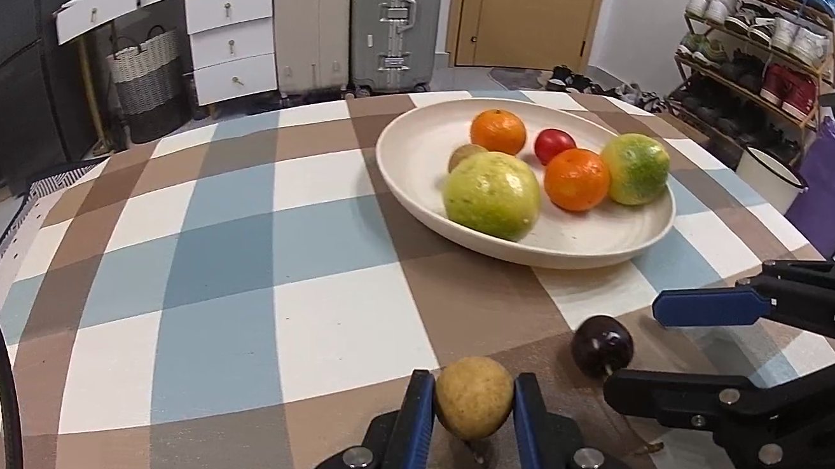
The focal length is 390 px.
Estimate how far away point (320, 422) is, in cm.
13.3
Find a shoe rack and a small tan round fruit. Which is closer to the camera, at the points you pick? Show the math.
Shoe rack: at (758, 42), depth ~ 93.1 cm
Small tan round fruit: at (476, 396), depth ~ 10.8 cm
Depths: 10.8 < 93.1
Closer to the camera: small tan round fruit
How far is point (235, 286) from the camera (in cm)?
17.1
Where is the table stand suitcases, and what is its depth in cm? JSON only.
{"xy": [395, 11], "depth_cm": 120.4}
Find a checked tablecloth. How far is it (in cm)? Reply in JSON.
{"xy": [229, 264], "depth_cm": 18.1}
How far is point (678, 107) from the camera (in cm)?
142.2
